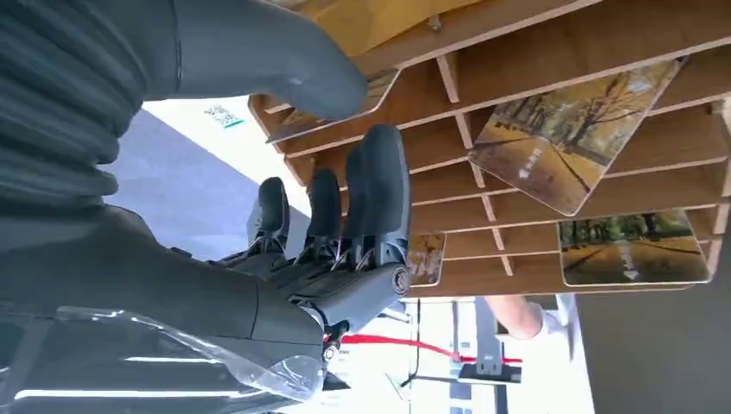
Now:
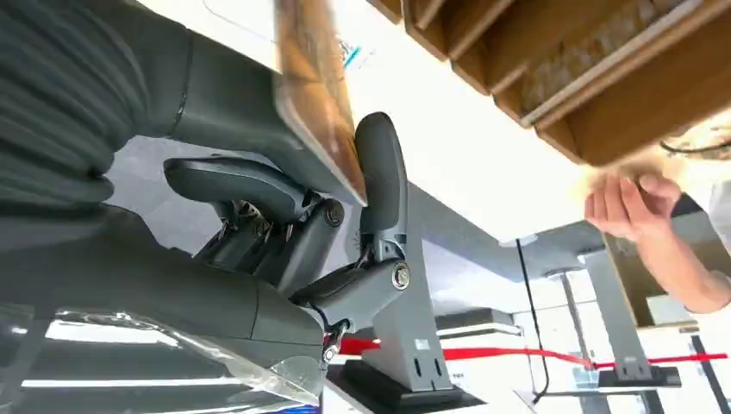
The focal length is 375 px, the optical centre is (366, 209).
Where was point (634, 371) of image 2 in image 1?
[489, 367]
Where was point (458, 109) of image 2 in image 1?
hidden
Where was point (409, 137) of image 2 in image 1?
[292, 178]
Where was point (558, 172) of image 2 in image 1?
hidden
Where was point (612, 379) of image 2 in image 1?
[471, 372]
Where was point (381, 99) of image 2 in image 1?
[267, 149]
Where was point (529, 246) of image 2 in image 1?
hidden
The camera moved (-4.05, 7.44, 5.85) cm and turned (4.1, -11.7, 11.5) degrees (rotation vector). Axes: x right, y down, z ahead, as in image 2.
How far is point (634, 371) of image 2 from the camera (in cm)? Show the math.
In image 1: (489, 367)
Lens distortion: small
With the camera's turn undone = (489, 367) rotated by (-4.1, 11.7, -11.5) degrees = (625, 378)
Shift in x = 625 - 634 = -9 px, too small to triangulate
Depth by eye ~ 258.6 cm
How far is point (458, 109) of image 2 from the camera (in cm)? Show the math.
In image 1: hidden, so can't triangulate
Depth by eye ~ 33.4 cm
